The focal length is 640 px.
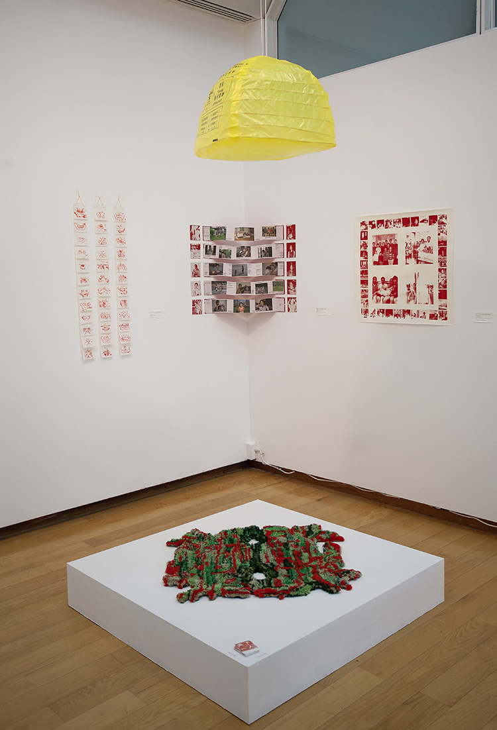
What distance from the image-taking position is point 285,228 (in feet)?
16.4

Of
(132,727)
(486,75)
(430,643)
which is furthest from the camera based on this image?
(486,75)

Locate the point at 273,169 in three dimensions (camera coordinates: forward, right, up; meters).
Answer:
(5.04, 0.19, 1.53)

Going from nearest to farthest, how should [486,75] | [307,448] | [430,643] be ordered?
[430,643], [486,75], [307,448]

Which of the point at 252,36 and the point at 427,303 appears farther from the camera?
the point at 252,36

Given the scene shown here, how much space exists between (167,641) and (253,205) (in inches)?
142

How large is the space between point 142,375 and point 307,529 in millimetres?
1882

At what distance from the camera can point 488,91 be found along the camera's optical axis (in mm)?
3756

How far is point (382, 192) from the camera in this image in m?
4.36

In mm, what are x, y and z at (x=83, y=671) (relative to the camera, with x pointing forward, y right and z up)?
(2662, -680, -1265)

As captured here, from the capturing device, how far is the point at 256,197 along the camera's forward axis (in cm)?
521

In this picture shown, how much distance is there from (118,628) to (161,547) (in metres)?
0.51

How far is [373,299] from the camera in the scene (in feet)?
14.7

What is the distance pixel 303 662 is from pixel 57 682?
39.3 inches

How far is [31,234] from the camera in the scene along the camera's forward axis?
4.06 meters

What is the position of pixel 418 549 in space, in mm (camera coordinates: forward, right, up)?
(3787, 998, -1084)

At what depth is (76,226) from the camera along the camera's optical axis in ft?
14.0

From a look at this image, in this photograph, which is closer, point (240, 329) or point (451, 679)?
point (451, 679)

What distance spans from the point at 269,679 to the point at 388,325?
2636mm

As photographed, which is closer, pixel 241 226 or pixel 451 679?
pixel 451 679

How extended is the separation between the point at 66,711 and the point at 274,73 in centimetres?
251

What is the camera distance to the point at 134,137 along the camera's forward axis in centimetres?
455

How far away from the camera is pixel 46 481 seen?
167 inches
